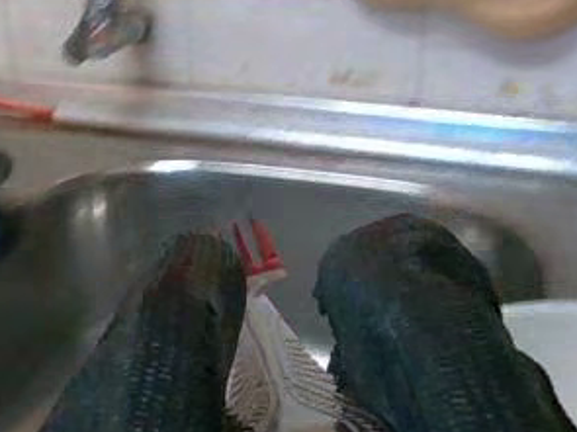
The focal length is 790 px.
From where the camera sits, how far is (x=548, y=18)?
20.24 inches

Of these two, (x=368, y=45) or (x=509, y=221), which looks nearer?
(x=509, y=221)

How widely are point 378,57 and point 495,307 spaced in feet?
1.702

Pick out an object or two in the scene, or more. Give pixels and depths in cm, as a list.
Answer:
- fork (282, 409): 8.2 cm

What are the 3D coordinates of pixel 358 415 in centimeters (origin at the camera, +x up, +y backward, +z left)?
(-1.9, -7.6, -0.6)

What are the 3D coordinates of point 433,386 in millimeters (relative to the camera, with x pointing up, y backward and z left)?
(-14, -67, -12)

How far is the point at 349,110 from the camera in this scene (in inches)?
23.31

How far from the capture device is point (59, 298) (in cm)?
55.1

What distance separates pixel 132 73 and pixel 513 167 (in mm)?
325

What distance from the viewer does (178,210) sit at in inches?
22.30

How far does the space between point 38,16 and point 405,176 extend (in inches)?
14.62

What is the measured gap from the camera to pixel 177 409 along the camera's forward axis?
6.3 cm

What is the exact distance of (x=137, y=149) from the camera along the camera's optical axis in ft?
1.964

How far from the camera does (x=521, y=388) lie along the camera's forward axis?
66 mm

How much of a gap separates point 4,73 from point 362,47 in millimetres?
349

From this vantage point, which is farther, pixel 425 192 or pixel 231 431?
pixel 425 192

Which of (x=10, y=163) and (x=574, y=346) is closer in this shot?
(x=574, y=346)

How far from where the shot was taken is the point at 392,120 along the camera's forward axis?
0.577m
